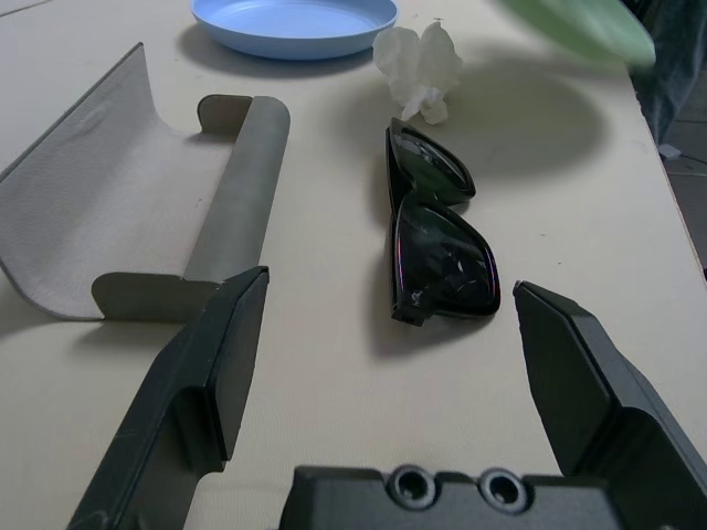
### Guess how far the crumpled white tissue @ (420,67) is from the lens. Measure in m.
~0.302 metres

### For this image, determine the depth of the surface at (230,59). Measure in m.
~0.370 metres

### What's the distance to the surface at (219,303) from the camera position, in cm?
~10.2 centimetres

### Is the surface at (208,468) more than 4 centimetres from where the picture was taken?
Yes

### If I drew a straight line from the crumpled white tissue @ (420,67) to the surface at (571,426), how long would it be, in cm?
~27.3 centimetres

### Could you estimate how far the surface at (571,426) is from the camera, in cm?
~9.1 centimetres

